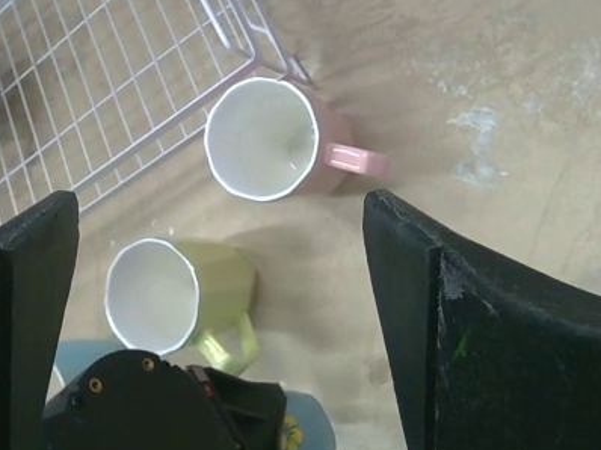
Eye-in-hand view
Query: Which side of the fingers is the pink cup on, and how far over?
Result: Right by 1.3 inches
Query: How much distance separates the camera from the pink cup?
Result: 18.2 inches
